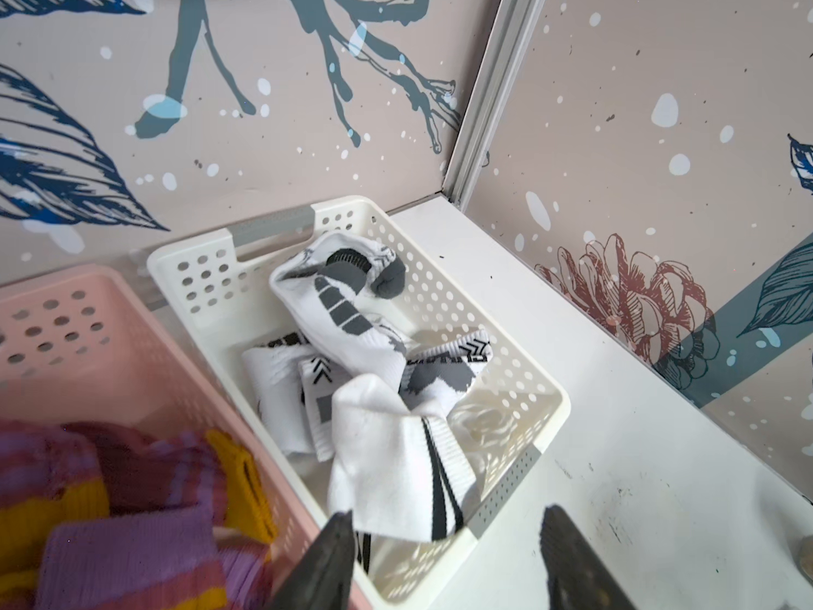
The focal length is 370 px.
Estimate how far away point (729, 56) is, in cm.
38.4
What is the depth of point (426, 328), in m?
0.409
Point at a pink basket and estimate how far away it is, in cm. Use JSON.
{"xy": [86, 359], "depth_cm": 28.3}
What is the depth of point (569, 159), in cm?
53.1
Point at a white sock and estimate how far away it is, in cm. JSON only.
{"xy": [400, 475], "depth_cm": 22.2}
